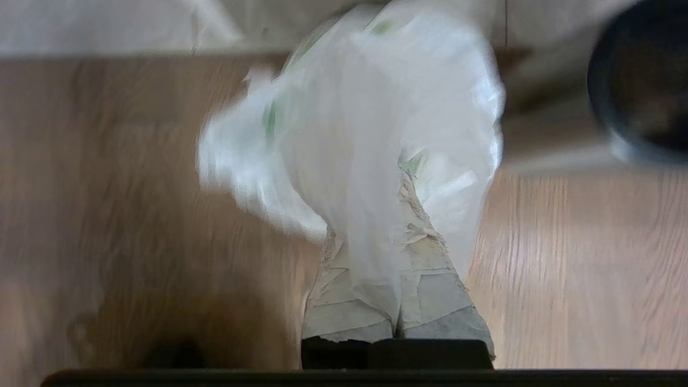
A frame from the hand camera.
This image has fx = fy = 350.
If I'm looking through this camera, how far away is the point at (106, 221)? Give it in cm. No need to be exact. 70 cm
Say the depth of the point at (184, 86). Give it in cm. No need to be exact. 69 cm
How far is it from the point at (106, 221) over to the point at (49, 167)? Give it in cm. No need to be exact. 16 cm
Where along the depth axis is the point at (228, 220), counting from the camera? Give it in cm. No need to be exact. 70 cm
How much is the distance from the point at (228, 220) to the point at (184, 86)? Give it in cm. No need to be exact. 28 cm
